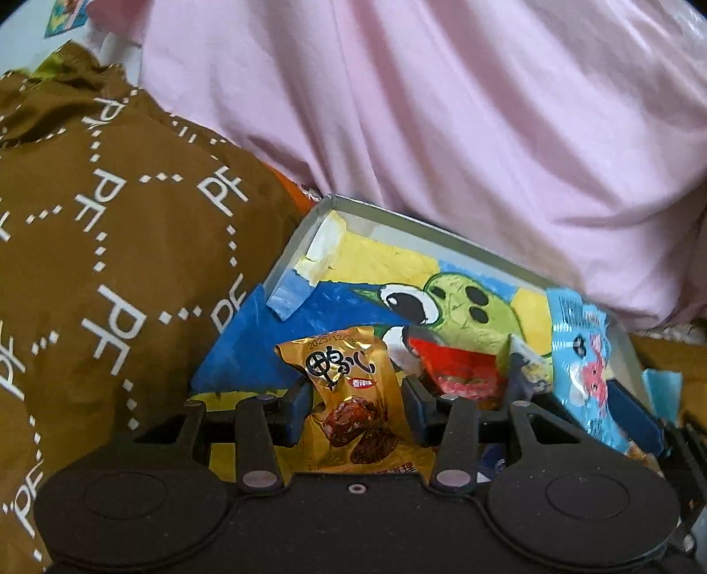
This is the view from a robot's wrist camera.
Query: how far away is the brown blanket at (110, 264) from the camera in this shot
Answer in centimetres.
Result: About 11.6cm
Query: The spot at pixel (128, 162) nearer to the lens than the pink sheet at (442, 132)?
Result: Yes
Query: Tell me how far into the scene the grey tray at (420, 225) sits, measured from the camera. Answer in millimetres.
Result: About 289mm
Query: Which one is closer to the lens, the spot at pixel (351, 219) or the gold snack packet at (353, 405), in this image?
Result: The gold snack packet at (353, 405)
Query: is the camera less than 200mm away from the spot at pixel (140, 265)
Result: Yes
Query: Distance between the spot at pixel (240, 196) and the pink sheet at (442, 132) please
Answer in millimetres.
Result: About 175mm
